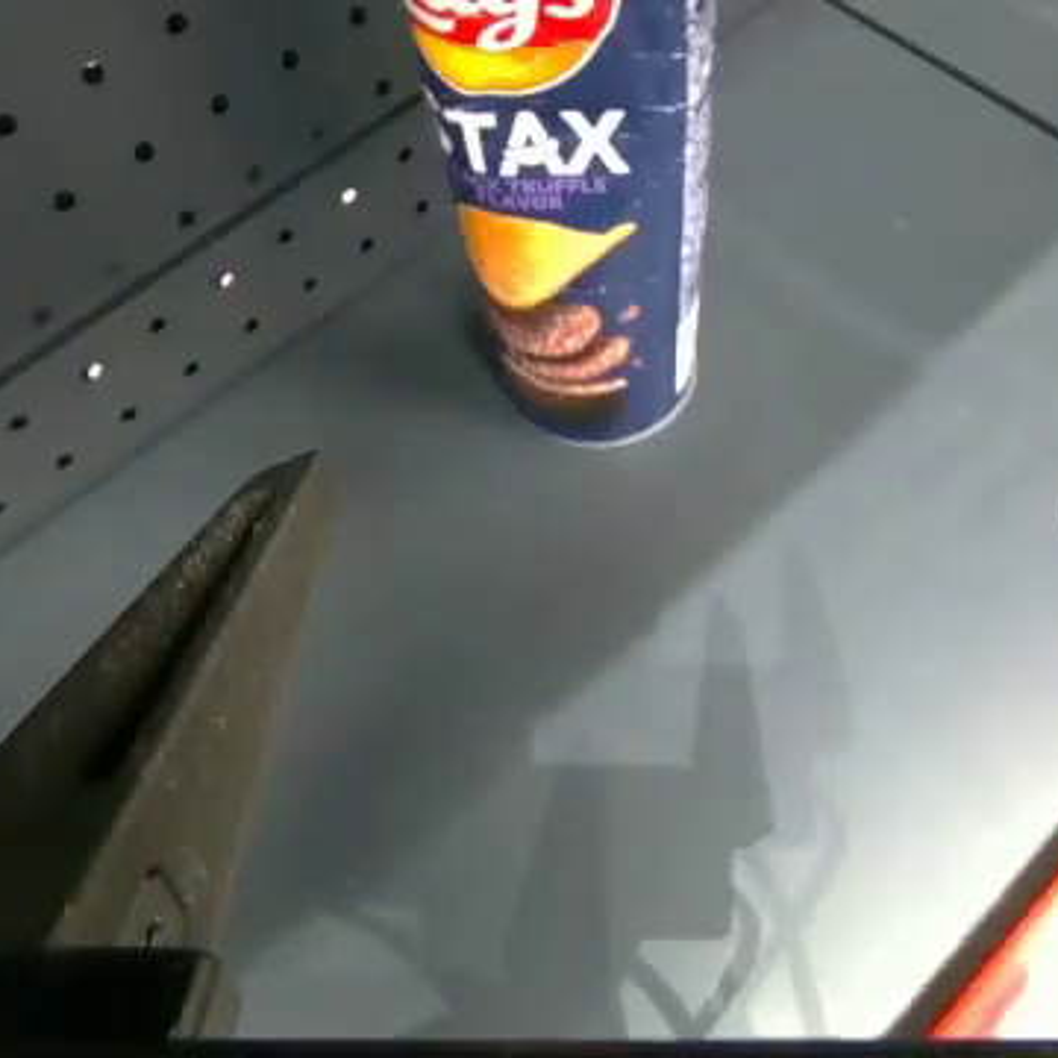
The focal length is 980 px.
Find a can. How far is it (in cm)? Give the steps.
Position in the image: (571, 207)
Edge pixels: (459, 223), (703, 223)
Size in pixels = 703 - 459 = 244 px
Physical size: about 5.5 cm
Distance = focal length * physical size / size in pixels = 980 * 5.5 / 244 = 22.1 cm
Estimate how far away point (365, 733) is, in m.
0.267
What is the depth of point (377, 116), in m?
0.288
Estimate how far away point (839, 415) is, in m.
0.306
